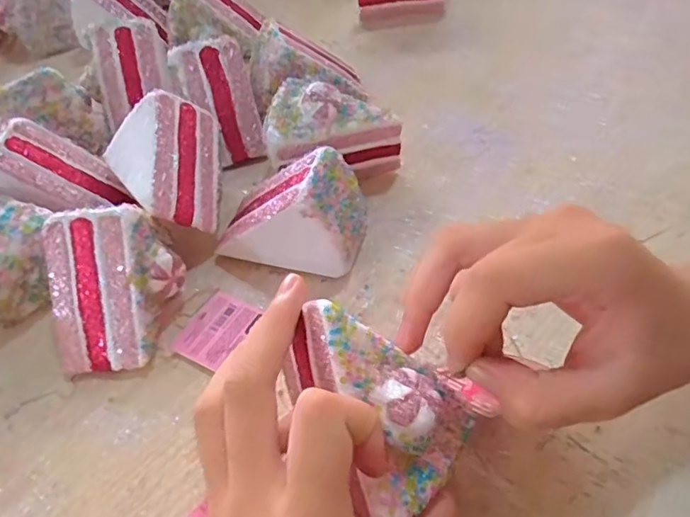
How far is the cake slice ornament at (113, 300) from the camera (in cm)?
29.6
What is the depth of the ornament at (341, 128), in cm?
37.2
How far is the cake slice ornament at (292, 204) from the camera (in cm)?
32.3
